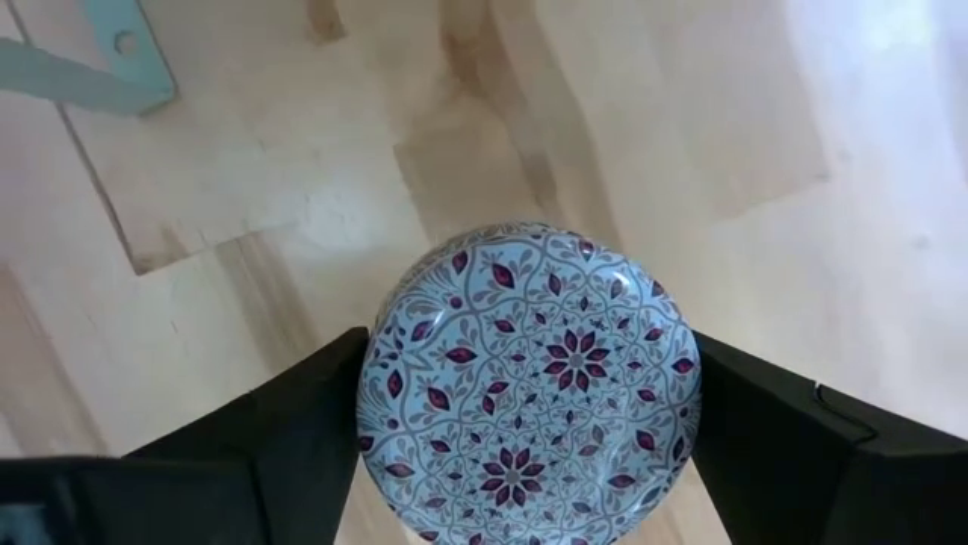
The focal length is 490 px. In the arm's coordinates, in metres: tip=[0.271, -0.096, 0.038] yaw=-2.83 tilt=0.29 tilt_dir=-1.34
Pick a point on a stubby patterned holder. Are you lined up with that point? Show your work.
Stubby patterned holder: at (530, 385)
Spot straight below the gripper: (530, 354)
Offset right in the image ~ -0.003 m
Offset up in the image ~ 0.001 m
Image right, in the arm's axes = (cos(yaw), sin(yaw)) = (cos(-2.83), sin(-2.83)) = (-0.952, -0.307)
Image up, in the arm's axes = (-sin(yaw), cos(yaw)) = (0.307, -0.952)
Move = offset right * image right + offset up * image up = -0.003 * (-0.952, -0.307) + 0.001 * (0.307, -0.952) = (0.003, 0.000) m
Goal = tip + move = (0.271, -0.096) + (0.003, 0.000) = (0.274, -0.096) m
Length of the move = sqrt(0.003**2 + 0.000**2) = 0.003 m
Lined up (within 0.02 m)? 0.003 < 0.02, so yes
